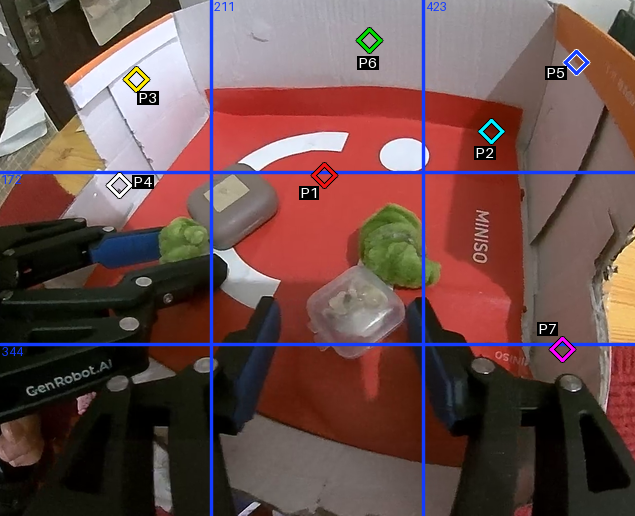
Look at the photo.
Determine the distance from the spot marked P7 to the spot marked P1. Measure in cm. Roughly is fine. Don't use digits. sixteen centimetres
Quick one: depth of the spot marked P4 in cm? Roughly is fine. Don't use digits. nineteen centimetres
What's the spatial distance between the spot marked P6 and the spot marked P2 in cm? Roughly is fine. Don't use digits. ten centimetres
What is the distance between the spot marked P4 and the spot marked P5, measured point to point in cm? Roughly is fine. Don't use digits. twenty-nine centimetres
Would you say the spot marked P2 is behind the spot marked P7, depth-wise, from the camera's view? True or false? true
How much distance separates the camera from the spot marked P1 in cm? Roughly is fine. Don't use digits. nineteen centimetres
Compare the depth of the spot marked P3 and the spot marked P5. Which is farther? the spot marked P3
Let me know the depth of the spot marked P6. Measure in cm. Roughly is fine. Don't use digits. sixteen centimetres
